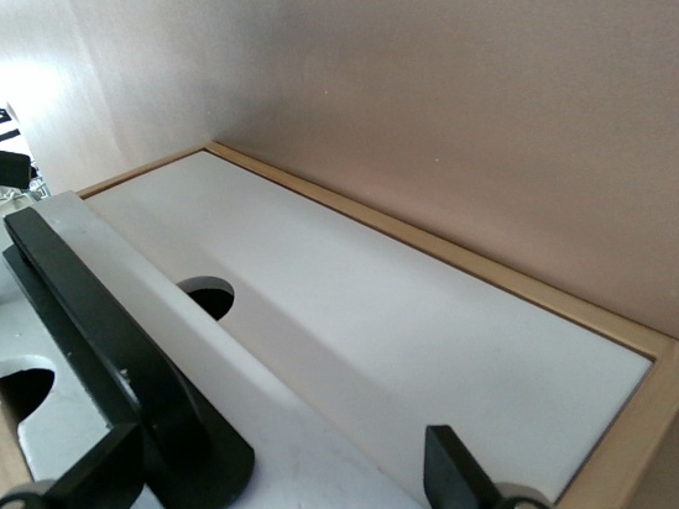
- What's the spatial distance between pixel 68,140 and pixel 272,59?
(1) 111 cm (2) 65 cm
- 2
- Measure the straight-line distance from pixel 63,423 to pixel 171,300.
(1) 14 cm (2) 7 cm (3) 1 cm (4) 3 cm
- 2
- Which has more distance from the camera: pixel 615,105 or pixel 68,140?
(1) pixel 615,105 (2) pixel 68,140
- 2
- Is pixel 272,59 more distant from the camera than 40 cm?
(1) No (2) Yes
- 1
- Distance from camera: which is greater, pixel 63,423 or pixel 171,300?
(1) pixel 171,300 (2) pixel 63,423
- 1
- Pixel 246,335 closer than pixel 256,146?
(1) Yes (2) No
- 1
